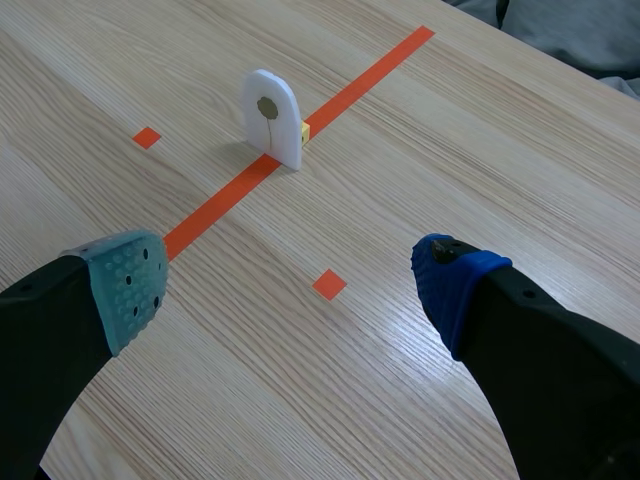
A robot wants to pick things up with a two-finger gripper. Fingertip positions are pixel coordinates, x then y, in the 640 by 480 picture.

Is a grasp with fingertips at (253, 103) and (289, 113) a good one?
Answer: No

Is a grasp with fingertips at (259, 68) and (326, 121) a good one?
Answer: No

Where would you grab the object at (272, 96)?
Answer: [[236, 82], [308, 136]]

